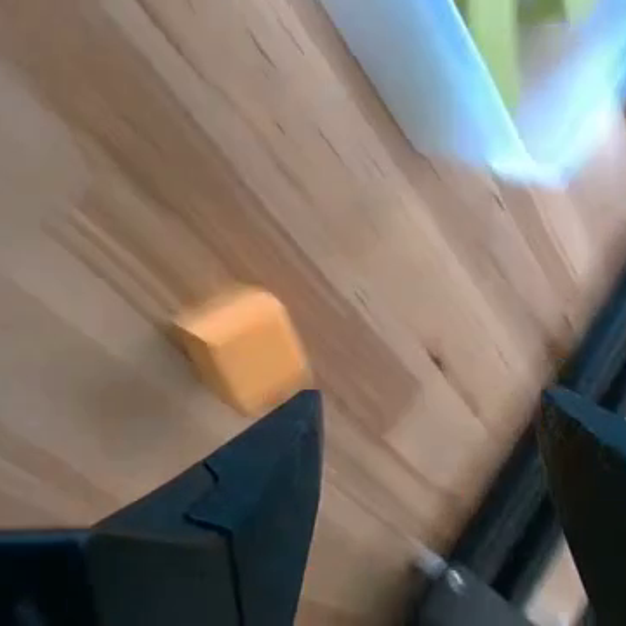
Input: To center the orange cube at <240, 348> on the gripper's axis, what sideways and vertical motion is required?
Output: It's 5.9 centimeters to the left and 2.1 centimeters down.
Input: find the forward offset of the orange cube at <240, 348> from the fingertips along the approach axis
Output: Roughly 7.7 centimeters ahead of the tips.
